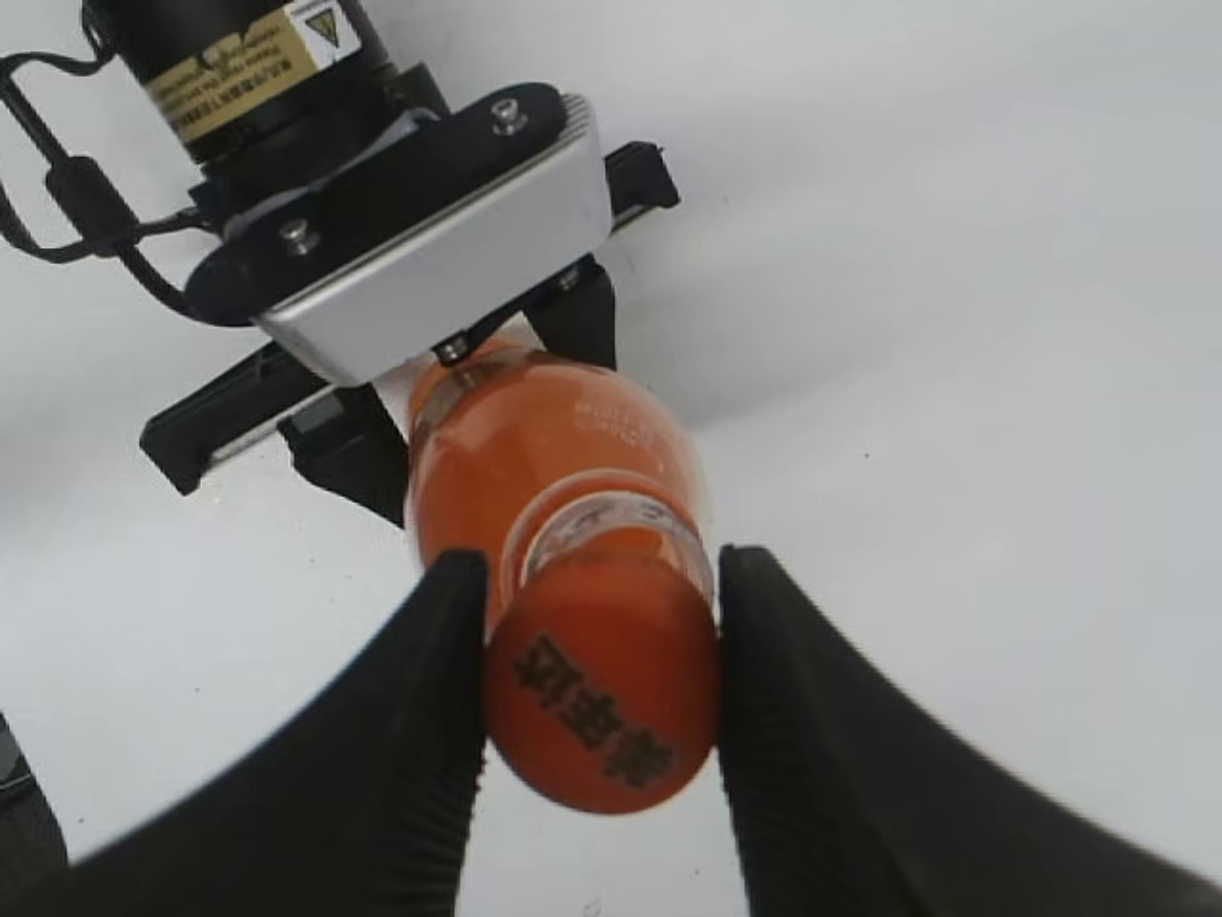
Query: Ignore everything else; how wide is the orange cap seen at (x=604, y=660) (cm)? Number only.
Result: 2.6
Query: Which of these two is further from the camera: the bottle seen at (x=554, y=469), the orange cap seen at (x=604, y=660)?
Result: bottle
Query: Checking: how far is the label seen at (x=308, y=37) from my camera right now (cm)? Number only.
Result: 20.4
